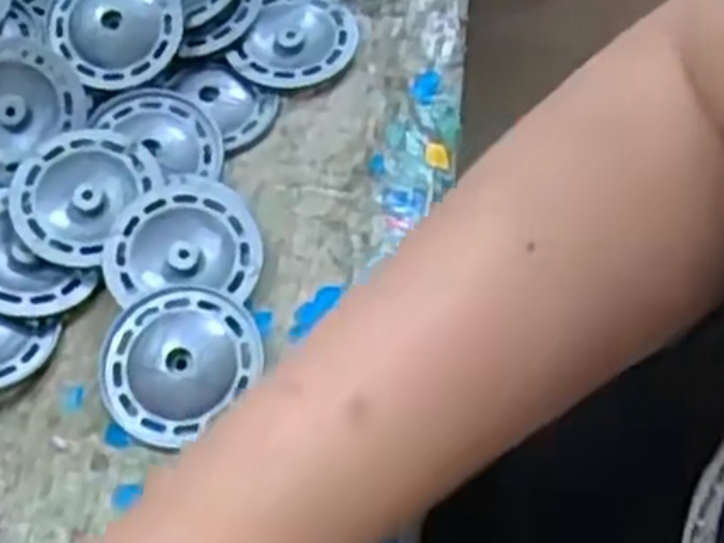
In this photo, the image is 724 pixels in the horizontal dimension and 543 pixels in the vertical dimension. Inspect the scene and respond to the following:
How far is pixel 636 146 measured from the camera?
1.032 ft

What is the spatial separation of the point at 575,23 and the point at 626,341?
110.4 centimetres

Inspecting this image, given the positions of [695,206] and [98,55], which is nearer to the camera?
[695,206]

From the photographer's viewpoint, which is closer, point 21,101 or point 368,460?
point 368,460

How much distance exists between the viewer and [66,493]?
38.0 centimetres

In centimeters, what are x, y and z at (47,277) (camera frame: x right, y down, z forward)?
(-11.8, 0.2, 41.7)

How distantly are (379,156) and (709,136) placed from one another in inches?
6.54

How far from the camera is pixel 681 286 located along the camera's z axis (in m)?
0.319

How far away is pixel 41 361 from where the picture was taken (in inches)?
15.85

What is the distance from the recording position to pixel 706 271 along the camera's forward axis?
1.045ft

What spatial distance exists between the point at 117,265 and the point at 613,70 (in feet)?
0.640

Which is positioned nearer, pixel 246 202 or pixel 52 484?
pixel 52 484

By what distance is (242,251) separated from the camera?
418mm

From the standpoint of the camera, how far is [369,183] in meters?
0.445

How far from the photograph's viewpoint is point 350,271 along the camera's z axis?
425mm

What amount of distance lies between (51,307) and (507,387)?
0.618 feet

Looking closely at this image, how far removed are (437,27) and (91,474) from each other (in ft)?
0.793

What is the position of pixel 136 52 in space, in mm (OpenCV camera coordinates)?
(-95, -92, 463)

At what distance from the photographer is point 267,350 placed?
406 mm

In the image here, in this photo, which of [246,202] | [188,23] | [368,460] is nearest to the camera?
[368,460]

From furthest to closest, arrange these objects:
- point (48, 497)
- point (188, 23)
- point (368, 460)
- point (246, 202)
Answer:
point (188, 23), point (246, 202), point (48, 497), point (368, 460)

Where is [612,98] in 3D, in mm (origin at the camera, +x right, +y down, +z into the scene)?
(71, -49, 321)

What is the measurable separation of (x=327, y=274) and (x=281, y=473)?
155mm
